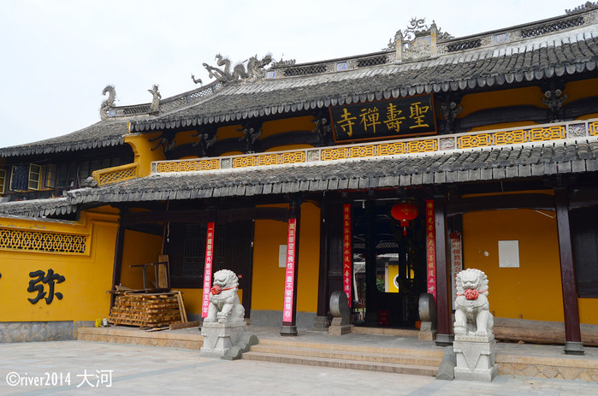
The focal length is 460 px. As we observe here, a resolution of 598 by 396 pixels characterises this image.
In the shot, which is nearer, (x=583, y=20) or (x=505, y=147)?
(x=505, y=147)

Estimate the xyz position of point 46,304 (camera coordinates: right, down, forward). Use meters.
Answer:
(-5.46, 2.30, 10.02)

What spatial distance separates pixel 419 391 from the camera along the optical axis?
5484mm

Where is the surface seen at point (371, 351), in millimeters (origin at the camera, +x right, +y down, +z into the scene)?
(1188, 2502, 7559)

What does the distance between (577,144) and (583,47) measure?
9.55 feet

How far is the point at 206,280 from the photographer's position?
9797 mm

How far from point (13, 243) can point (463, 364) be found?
8.88m

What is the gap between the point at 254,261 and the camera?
11148 mm

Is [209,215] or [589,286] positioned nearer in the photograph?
[589,286]

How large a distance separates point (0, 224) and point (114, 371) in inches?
196

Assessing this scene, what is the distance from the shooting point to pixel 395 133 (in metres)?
9.87

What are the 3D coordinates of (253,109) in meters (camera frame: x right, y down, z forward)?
(-1.00, -1.95, 10.16)

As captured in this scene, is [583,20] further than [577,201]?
Yes

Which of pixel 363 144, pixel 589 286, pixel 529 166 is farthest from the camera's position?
pixel 363 144

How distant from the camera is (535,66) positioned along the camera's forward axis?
796 cm

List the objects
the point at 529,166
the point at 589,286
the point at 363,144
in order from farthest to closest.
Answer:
the point at 363,144, the point at 589,286, the point at 529,166

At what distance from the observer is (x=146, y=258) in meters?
12.4

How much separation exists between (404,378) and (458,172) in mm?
3139

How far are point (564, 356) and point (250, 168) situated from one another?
22.8 ft

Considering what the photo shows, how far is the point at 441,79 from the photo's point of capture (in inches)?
343

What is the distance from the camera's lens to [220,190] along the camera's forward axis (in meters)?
8.92

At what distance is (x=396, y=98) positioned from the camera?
30.3ft

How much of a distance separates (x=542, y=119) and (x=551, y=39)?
10.8 feet
